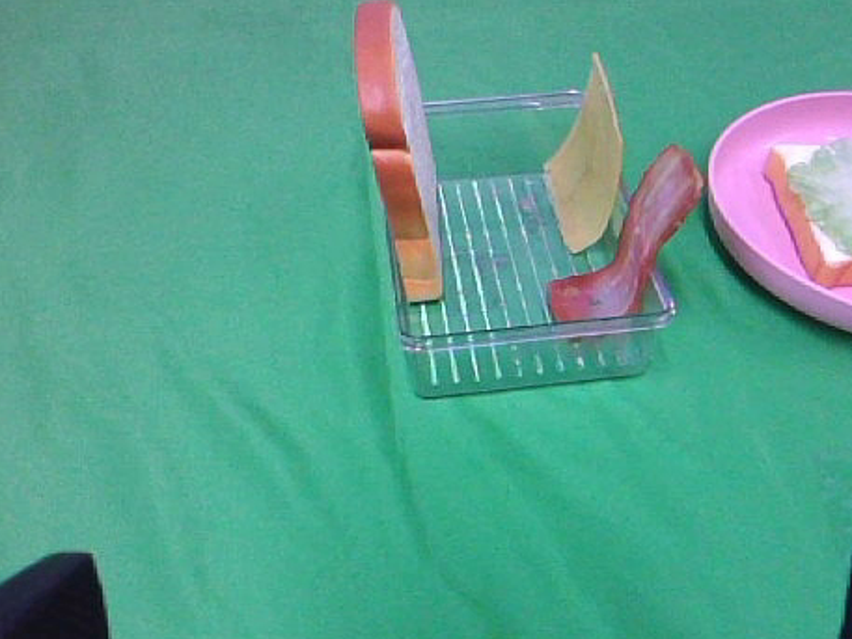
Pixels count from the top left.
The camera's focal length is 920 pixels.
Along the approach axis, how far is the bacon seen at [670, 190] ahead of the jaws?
~13.7 inches.

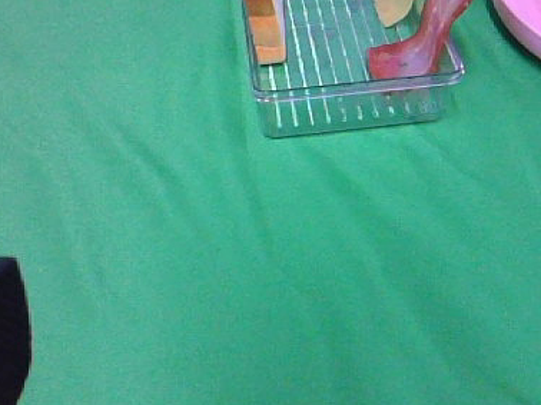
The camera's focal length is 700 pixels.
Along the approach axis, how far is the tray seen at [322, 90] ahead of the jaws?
~12.3 inches.

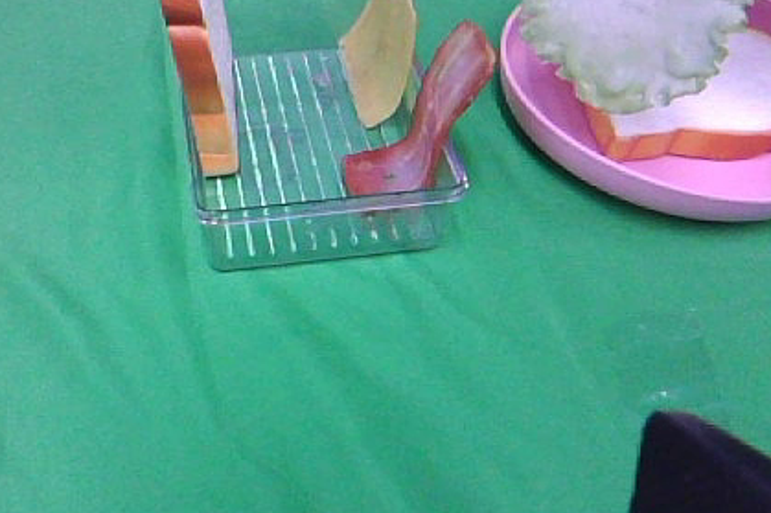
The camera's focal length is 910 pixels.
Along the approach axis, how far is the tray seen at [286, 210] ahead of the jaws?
~12.4 inches.

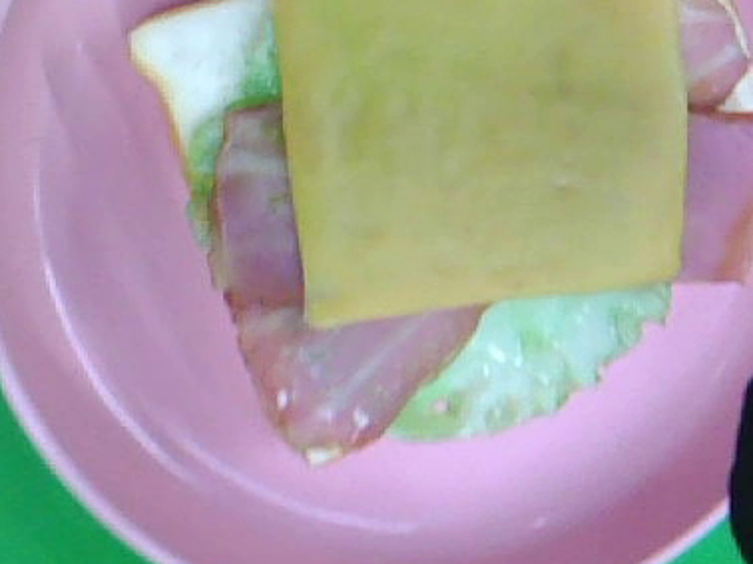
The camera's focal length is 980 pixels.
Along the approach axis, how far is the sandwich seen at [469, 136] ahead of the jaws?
~4.1 inches.

